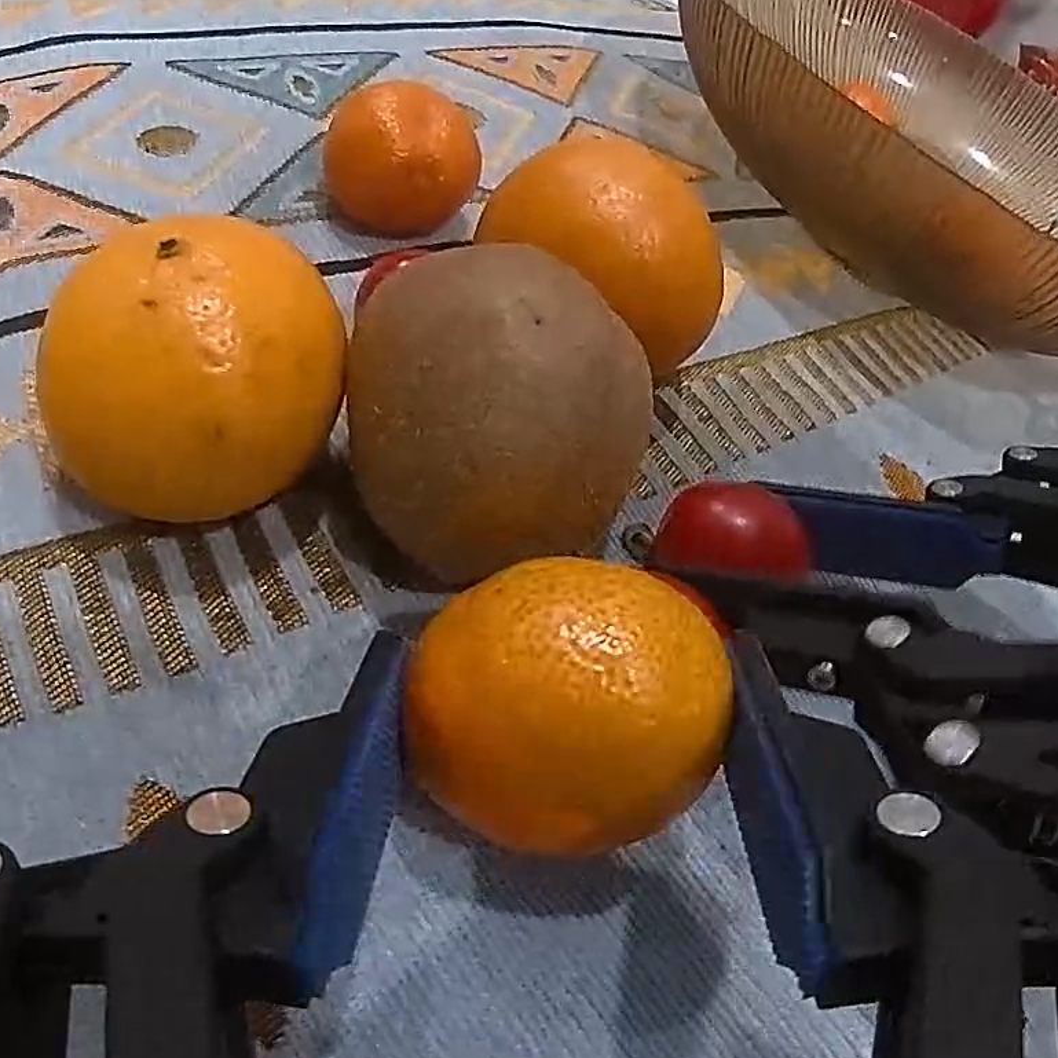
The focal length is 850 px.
**Planning a pinch grasp: is the orange located at x=563, y=688 narrower than the 2.7 centimetres finger gap?
(a) No
(b) Yes**
a

**For this image, determine the depth of the orange located at x=563, y=688.
(a) 10 centimetres
(b) 19 centimetres
(c) 5 centimetres**
a

